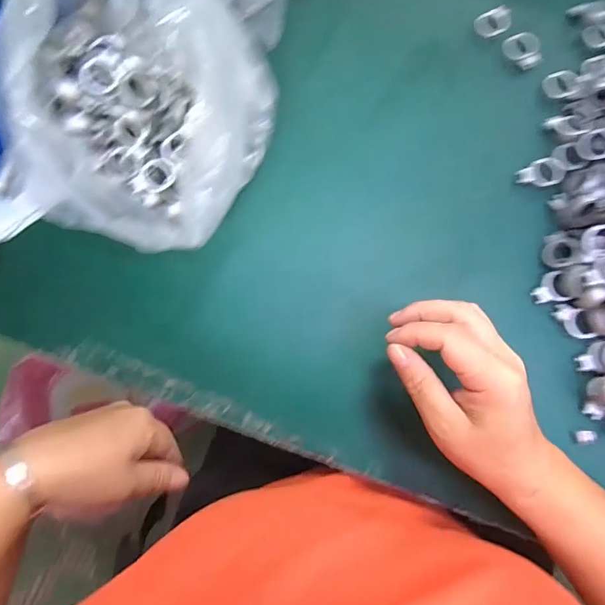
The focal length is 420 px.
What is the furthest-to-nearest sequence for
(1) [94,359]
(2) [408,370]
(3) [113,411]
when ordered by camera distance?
(1) [94,359] > (3) [113,411] > (2) [408,370]

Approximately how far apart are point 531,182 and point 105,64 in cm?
36.2

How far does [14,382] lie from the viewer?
0.586 m

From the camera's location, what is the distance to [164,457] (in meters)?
0.340

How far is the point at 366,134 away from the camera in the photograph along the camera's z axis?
1.236ft

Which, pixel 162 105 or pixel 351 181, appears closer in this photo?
pixel 162 105

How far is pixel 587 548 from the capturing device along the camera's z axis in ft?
0.828

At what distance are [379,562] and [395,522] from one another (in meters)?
0.040

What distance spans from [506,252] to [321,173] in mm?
178

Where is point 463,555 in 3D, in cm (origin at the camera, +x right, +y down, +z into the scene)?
(8.8, 13.6, 23.9)

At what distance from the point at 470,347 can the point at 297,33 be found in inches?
13.11

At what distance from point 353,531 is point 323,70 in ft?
1.231

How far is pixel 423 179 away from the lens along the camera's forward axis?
0.374 m

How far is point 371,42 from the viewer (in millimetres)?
379

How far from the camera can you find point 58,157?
304 mm

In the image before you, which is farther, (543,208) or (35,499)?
(543,208)

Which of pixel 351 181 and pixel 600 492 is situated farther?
pixel 351 181

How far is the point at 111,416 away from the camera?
0.310m

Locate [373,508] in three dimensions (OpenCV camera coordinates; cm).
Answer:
(4.5, 12.8, 27.5)

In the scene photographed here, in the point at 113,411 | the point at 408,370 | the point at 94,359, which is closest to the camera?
the point at 408,370

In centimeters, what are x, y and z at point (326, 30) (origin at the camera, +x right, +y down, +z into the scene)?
(2.3, -26.6, 38.0)

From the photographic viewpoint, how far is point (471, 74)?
1.208 feet

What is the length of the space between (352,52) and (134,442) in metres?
0.387
